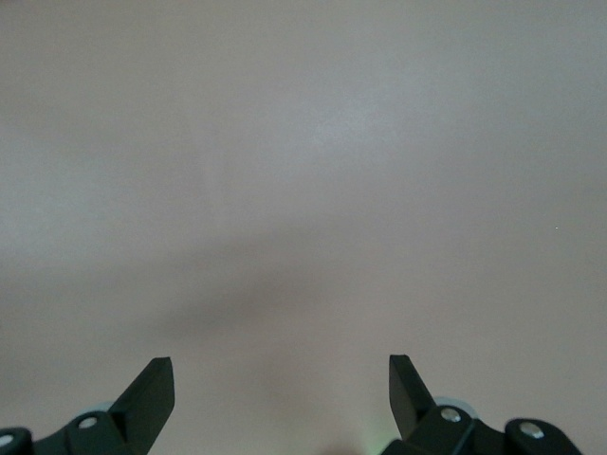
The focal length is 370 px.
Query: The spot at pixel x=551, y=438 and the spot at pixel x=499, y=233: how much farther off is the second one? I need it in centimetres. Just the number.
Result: 54.2
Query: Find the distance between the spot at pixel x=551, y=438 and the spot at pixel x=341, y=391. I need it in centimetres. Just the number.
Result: 64.6
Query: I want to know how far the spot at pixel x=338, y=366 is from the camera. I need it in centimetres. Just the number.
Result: 67.8
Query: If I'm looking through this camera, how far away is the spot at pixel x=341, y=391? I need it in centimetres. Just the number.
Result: 68.6
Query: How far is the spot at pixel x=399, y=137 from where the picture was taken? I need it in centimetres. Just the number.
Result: 60.9
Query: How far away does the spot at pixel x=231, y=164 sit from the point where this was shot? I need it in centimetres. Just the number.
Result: 61.9
